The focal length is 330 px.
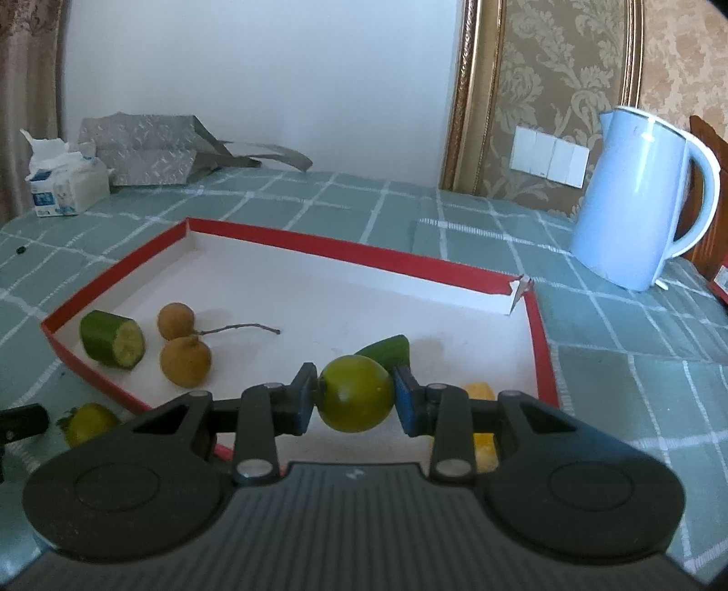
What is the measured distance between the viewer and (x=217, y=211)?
1.353 ft

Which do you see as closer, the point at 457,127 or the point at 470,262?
the point at 470,262

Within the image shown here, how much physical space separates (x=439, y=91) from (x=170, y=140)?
54.1 centimetres

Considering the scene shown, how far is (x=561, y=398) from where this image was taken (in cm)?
19.7

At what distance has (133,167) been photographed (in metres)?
0.471

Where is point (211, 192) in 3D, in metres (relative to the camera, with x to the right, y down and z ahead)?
(-0.214, -0.146, 0.470)

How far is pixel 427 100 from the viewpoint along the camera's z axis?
638mm

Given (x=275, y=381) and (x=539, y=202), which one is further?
(x=539, y=202)

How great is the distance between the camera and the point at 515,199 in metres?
0.628

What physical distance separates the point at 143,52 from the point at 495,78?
2.935 ft

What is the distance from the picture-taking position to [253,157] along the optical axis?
2.011 ft

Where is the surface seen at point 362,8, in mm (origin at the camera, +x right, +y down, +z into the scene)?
(20, -602, 546)

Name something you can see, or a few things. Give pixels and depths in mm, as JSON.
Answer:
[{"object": "red box", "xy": [346, 247], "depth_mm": 282}, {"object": "pale blue kettle", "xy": [637, 200], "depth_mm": 307}, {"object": "green round fruit", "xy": [356, 399], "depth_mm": 120}]

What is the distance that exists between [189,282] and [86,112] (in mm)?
1033

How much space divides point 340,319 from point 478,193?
0.515 meters

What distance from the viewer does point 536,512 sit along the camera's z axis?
4.0 centimetres

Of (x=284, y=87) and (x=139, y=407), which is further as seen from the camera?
(x=284, y=87)

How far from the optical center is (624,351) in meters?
0.238
